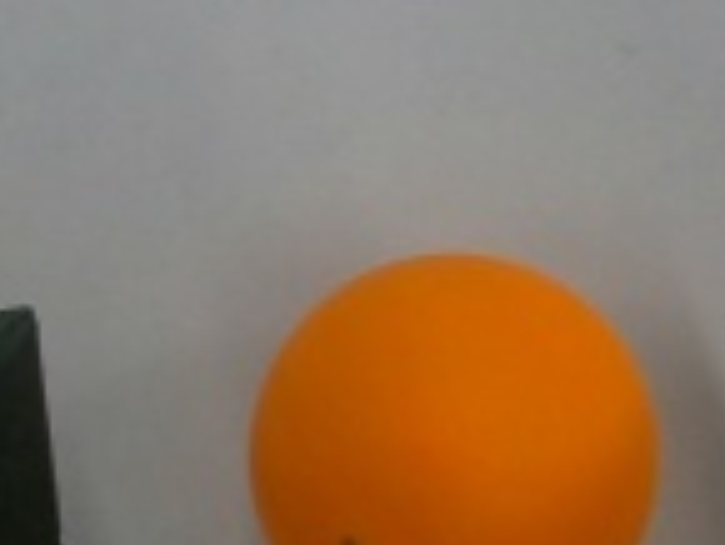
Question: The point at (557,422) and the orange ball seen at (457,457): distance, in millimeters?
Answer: Close to 9 millimeters.

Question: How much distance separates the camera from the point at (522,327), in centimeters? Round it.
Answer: Its depth is about 10 centimeters.

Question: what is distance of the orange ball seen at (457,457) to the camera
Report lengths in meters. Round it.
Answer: 0.09 meters from the camera.

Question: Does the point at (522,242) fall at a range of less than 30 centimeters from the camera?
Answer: Yes

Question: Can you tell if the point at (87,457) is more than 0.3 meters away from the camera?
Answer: No

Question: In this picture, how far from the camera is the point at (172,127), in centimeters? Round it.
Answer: The depth is 14 centimeters.

